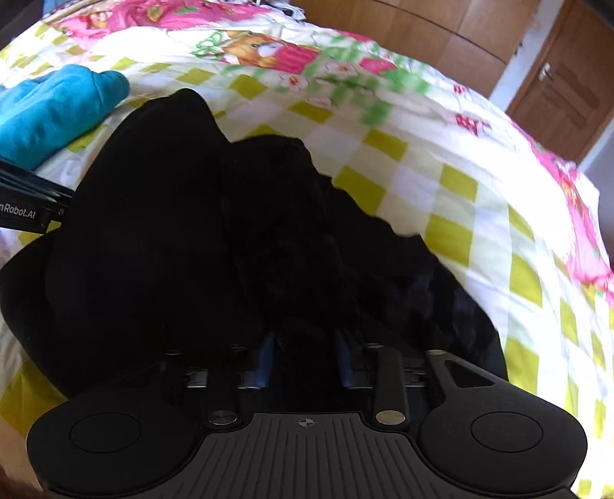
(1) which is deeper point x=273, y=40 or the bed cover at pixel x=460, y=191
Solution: point x=273, y=40
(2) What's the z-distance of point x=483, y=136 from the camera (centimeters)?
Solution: approx. 38.4cm
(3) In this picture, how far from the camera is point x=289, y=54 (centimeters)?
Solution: approx. 43.5cm
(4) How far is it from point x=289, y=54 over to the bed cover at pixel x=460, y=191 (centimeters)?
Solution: approx. 39.6cm
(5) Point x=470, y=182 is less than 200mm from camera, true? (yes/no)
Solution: no
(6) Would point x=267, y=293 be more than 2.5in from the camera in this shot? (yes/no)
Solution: yes
